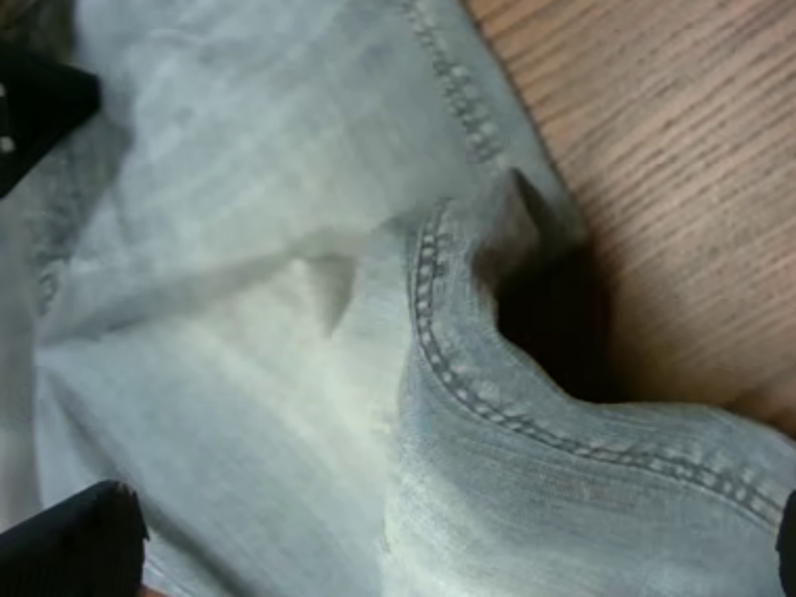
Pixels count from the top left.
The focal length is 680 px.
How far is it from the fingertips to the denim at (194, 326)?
227 millimeters.

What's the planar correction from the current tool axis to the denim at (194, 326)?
Left: 115 millimeters and down: 72 millimeters.

